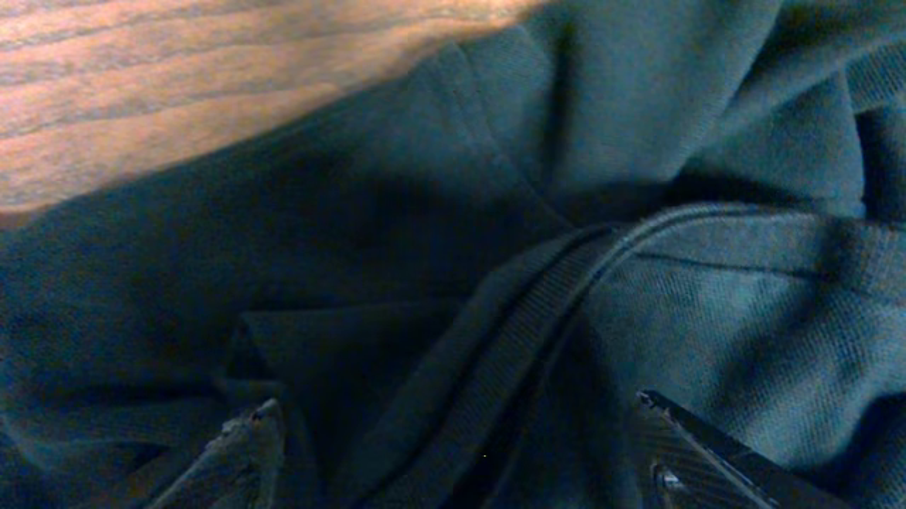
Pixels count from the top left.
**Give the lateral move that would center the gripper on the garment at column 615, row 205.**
right 4.5 cm

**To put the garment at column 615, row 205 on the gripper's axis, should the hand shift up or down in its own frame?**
up

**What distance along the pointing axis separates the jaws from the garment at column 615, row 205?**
5.1 cm

